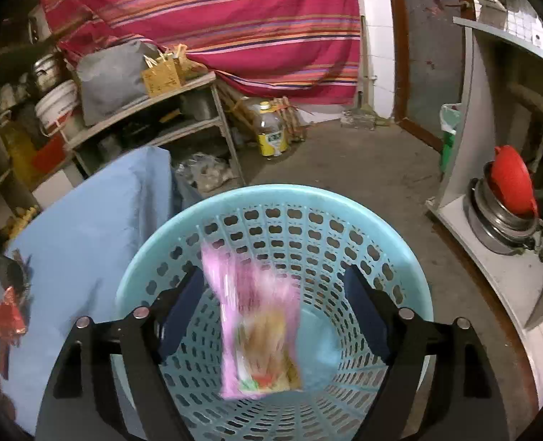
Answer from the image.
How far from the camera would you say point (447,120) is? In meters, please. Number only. 0.563
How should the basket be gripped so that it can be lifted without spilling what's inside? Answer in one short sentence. Grip it firmly by the rim and keep it level as you lift.
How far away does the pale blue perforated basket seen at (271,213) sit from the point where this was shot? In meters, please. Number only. 0.239
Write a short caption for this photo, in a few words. Gripper over a basket in a cluttered room
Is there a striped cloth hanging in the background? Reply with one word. Yes
